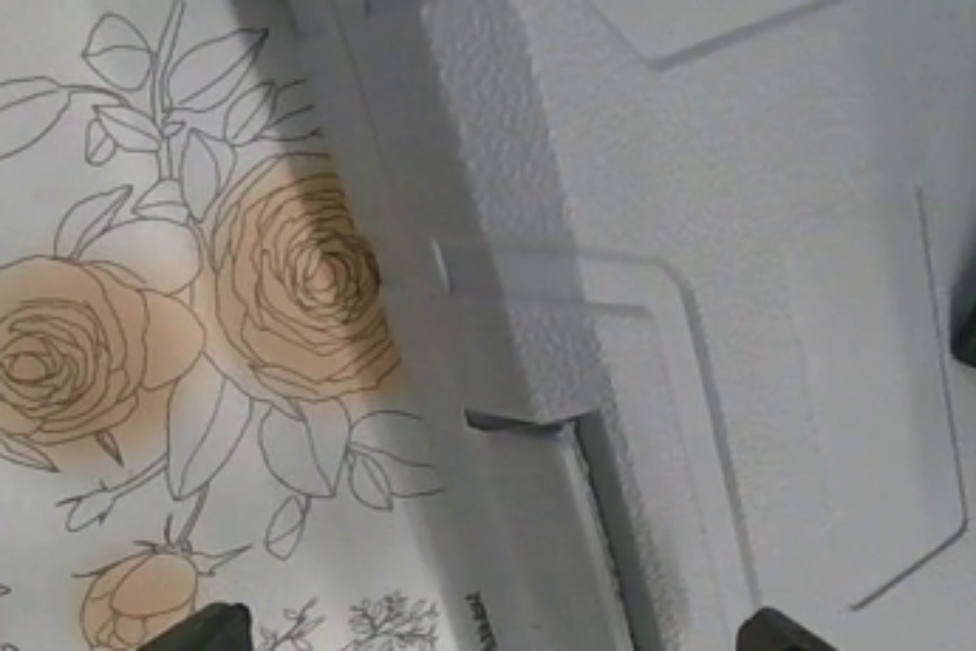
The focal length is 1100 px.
Which side of the latch, left or right from the camera's view, is nearer to the lid for a hand to reach in?
=> right
If you pull the lid toward the centre of the photo, on which side of it are you, left or right?
=> left
If the photo is rotated 90 degrees clockwise, which ends up farther left: the lid or the latch?
=> the latch
